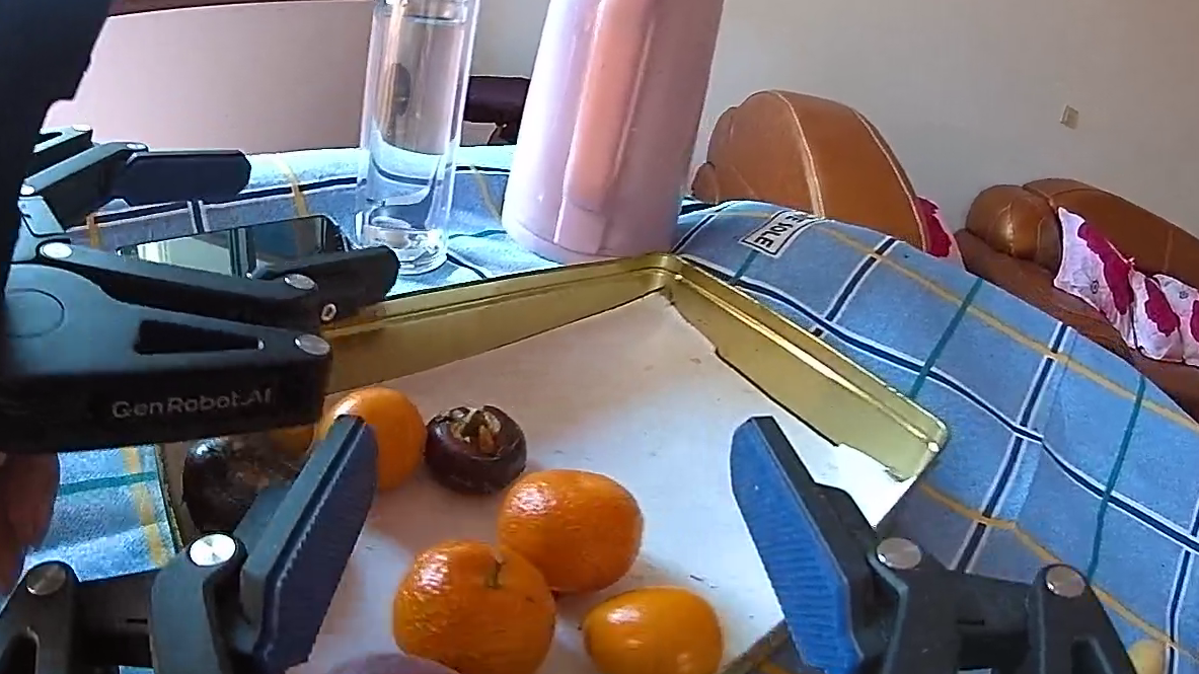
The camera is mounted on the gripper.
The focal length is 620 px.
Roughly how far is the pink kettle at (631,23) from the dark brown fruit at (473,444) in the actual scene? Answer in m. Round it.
0.24 m
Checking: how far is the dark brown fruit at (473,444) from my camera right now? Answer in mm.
Around 226 mm.
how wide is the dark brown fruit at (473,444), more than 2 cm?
yes
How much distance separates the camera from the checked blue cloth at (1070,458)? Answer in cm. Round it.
27 cm from the camera.
